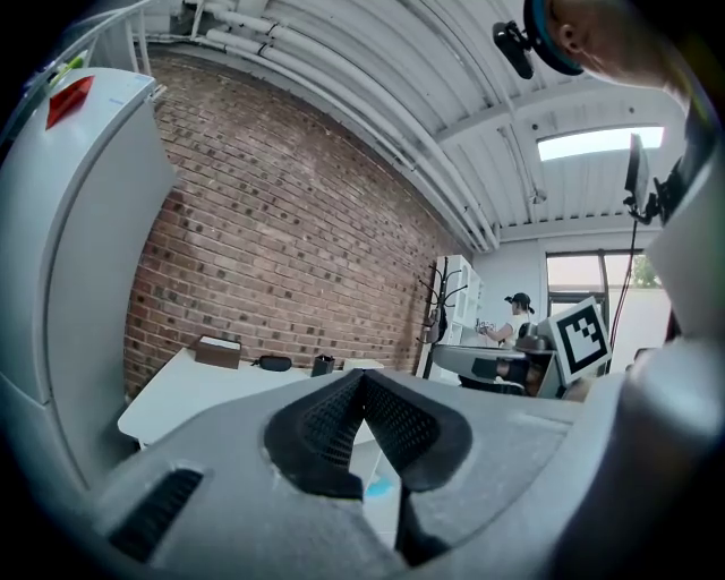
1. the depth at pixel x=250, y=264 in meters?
approx. 0.78 m
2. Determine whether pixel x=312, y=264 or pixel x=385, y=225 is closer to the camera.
pixel x=312, y=264
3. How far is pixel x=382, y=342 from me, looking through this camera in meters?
approx. 1.34 m
